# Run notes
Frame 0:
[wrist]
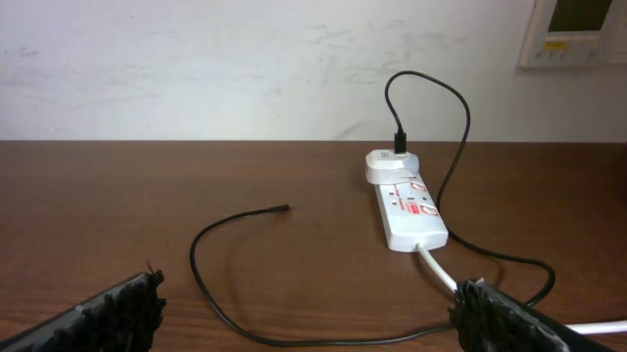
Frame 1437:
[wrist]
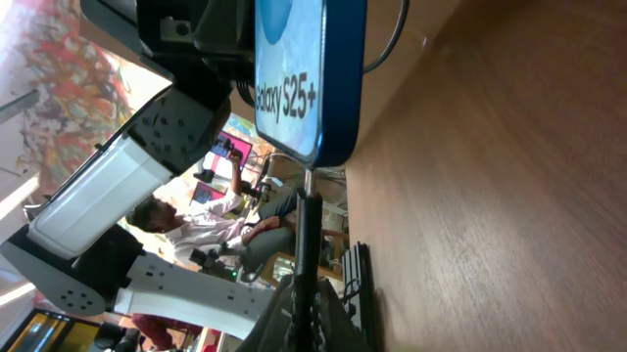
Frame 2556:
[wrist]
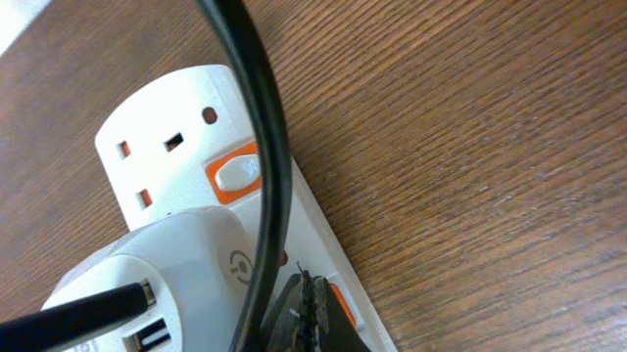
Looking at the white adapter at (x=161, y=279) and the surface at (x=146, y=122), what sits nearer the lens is the white adapter at (x=161, y=279).
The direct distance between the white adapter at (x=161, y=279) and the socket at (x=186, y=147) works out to 0.053 metres.
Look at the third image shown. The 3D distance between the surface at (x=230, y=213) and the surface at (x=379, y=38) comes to 0.083 metres.
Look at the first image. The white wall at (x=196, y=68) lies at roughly 0.570 metres from the camera.
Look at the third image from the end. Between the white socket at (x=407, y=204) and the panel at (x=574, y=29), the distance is 0.408 metres.
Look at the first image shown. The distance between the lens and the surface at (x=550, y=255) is 0.338 metres.
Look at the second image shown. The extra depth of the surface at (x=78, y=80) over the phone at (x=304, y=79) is 2.419 metres.
